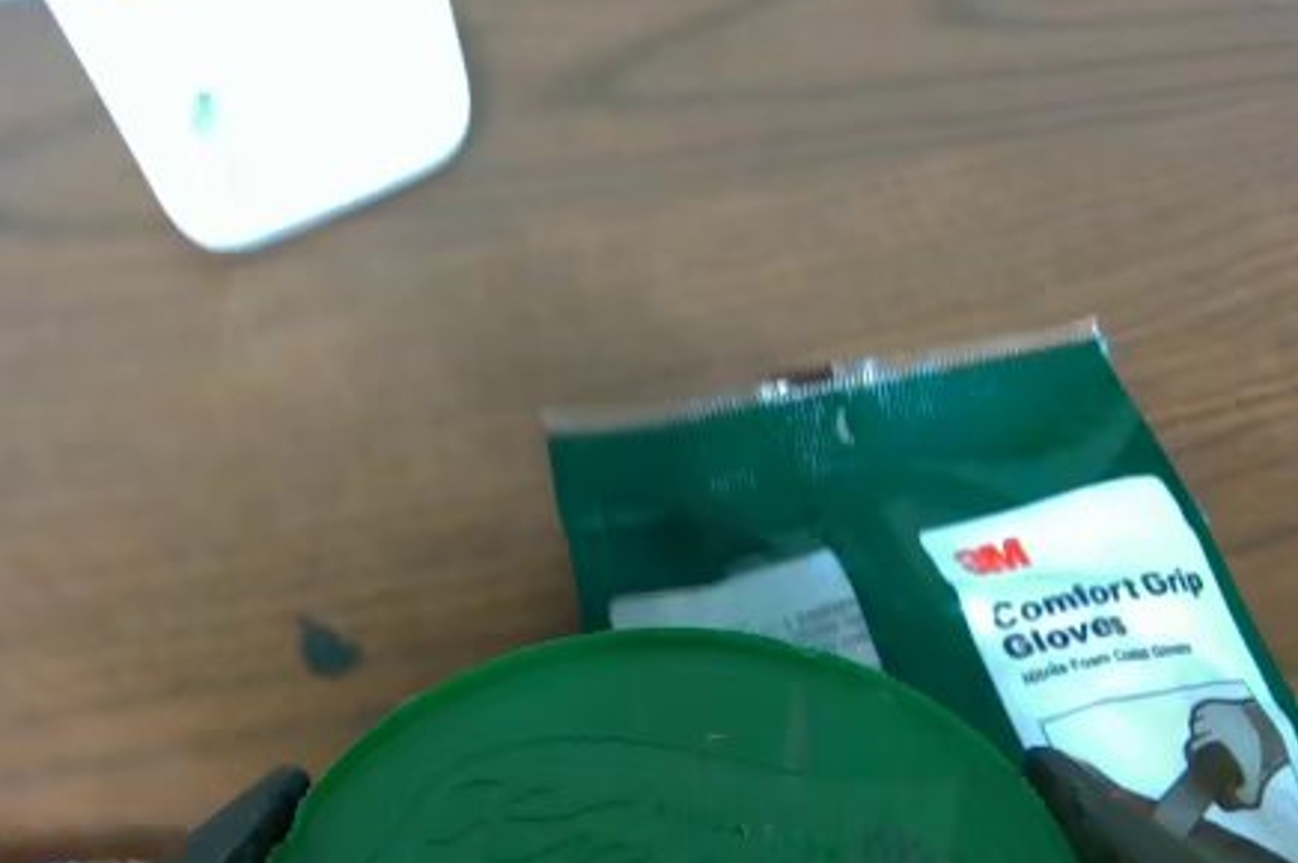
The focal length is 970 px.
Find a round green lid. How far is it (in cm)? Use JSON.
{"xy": [668, 834], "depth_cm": 7.1}
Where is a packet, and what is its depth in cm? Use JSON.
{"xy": [918, 516], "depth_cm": 21.1}
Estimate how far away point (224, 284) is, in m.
0.260
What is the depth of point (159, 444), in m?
0.232
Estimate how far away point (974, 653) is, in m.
0.191
